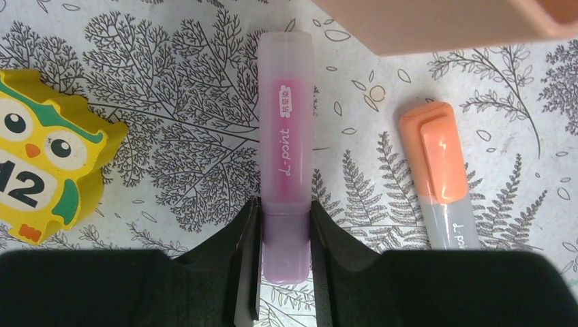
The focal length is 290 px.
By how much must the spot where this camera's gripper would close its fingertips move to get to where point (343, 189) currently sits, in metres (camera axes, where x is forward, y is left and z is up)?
(0.002, -0.029, 0.007)

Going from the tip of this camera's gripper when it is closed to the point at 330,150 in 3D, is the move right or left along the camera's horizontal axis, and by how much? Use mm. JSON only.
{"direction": "right", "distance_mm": 22}

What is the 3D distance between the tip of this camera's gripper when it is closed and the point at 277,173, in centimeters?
2.7

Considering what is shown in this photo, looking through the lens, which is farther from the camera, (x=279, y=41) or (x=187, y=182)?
(x=187, y=182)

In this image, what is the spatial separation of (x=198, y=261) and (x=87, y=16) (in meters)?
0.120

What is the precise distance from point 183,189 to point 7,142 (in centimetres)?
7.2

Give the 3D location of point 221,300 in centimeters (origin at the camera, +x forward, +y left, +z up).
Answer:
(6.4, 1.5, -2.9)

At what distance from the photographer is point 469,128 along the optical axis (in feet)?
0.467

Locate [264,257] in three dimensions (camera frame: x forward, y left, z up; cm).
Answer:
(14.1, 1.3, -4.3)

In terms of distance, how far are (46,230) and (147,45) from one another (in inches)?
3.82

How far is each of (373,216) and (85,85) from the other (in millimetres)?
154

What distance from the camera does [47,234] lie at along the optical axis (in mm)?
137

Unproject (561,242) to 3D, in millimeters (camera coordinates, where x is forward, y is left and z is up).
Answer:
(164, -153, -43)

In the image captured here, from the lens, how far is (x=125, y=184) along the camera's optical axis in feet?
0.483

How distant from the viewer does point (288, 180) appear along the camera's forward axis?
0.420ft

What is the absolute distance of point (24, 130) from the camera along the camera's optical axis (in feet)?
0.391

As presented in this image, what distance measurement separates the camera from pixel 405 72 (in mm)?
134

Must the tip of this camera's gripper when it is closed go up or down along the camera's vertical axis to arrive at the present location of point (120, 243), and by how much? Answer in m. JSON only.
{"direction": "down", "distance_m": 0.023}

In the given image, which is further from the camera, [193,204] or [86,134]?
[193,204]

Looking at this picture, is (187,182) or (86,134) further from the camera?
(187,182)

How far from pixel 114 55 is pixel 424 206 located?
161mm

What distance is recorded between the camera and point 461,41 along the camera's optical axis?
0.223 feet

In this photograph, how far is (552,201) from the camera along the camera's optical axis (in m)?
0.156

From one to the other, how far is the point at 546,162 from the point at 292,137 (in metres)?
0.134

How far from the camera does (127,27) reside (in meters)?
0.125
